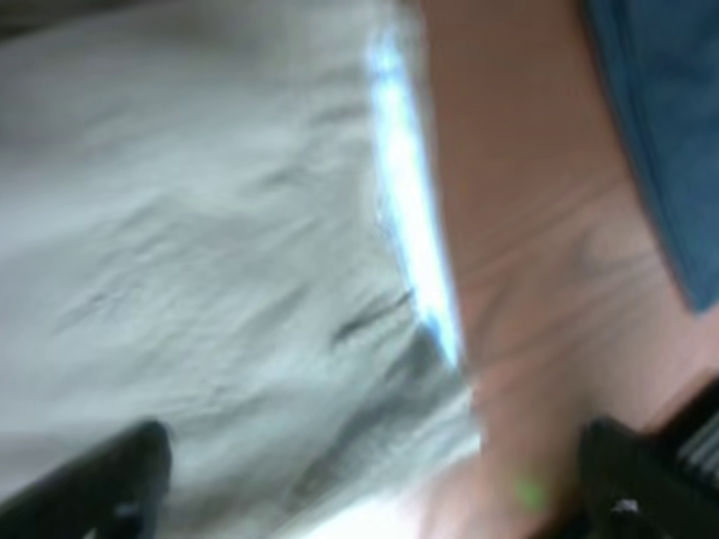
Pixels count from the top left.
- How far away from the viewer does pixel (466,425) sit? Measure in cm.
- 30.5 centimetres.
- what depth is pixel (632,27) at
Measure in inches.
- 11.4 inches.
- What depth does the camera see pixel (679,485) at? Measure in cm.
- 6.4 centimetres.
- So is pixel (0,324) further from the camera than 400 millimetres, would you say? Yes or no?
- No.
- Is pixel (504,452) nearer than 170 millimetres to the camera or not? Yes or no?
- No.
